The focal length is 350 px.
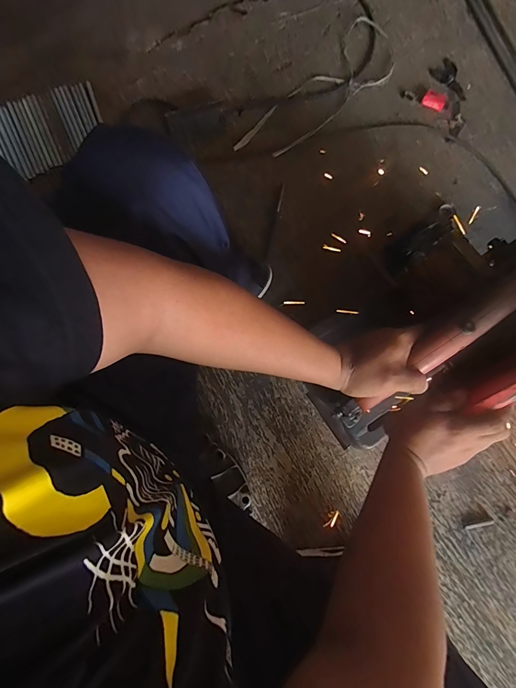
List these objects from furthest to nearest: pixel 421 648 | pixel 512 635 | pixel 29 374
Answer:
pixel 512 635 → pixel 421 648 → pixel 29 374

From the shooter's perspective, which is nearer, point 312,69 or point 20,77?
point 312,69

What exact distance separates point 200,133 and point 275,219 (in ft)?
0.824

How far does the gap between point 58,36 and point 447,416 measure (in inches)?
47.80

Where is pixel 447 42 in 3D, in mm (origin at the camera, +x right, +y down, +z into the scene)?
(477, -760, 888)

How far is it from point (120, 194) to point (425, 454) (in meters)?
0.416

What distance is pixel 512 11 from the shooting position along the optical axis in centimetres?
91.0

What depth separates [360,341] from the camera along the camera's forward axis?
39.9 cm

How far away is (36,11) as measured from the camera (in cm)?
84.5

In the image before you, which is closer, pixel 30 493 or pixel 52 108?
pixel 30 493

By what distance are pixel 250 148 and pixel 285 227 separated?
204 mm

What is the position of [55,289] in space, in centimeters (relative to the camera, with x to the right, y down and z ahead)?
(-10.2, -2.8, 17.8)

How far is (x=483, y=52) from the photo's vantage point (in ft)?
2.918

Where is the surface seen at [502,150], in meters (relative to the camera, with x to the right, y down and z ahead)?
(0.587, -0.466, 0.846)

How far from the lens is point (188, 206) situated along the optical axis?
0.320m

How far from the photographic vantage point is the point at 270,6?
2.935ft

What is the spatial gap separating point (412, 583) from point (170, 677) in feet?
0.614

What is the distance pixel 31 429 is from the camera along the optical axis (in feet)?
0.542

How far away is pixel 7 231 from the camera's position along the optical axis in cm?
16.4

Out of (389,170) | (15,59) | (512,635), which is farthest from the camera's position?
(15,59)

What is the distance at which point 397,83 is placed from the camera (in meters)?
0.868

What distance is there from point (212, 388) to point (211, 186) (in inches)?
17.17

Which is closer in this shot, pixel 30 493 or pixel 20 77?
pixel 30 493
